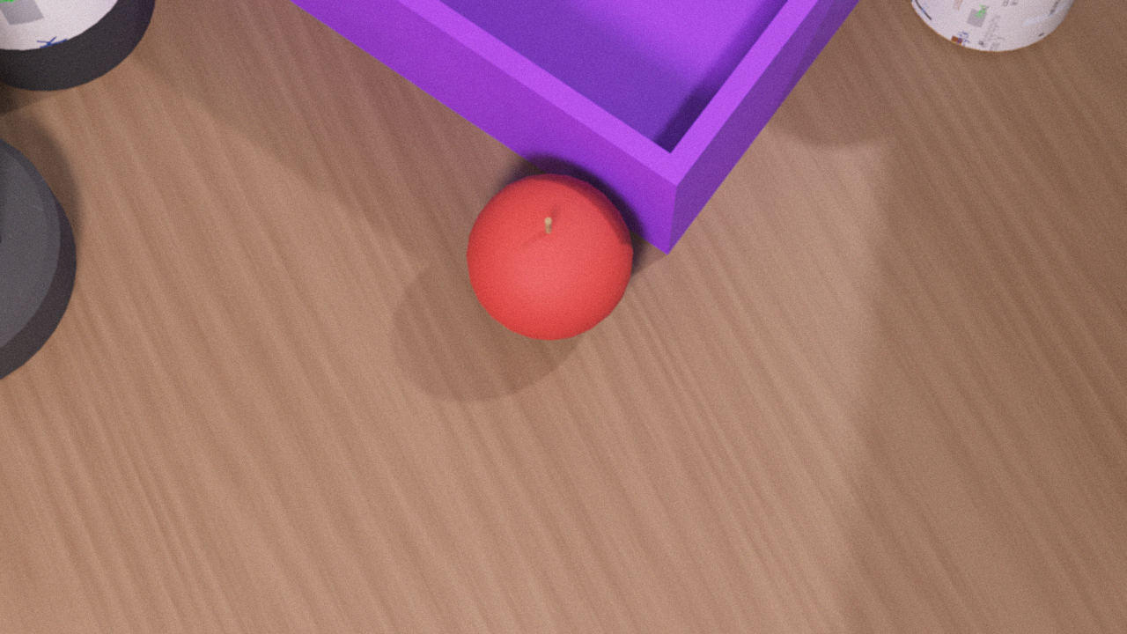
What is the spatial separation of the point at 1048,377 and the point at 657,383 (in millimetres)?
155

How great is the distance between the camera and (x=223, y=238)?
0.809 metres

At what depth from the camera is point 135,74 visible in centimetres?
83.2

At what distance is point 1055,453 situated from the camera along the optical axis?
779 mm

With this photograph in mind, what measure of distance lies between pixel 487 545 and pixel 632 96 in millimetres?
197

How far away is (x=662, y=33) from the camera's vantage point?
32.78 inches

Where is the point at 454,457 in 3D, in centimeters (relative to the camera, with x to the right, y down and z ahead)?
(-4.3, 5.5, 78.0)

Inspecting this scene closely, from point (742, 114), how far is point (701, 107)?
6.1 cm

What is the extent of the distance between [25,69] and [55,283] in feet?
0.317

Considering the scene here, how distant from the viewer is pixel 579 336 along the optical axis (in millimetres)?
795

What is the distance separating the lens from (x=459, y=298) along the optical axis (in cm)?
80.0

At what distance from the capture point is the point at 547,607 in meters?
0.761

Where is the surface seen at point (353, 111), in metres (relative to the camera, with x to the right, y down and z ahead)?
(-0.087, -0.085, 0.826)

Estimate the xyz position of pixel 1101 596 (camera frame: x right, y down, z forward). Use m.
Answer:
(0.206, 0.107, 0.761)

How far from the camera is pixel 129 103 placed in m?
0.828

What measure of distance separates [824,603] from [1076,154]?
216 millimetres

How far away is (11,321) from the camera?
762 mm

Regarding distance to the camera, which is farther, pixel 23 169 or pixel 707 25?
pixel 707 25

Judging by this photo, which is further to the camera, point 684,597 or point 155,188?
point 155,188

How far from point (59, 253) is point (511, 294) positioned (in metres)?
0.180
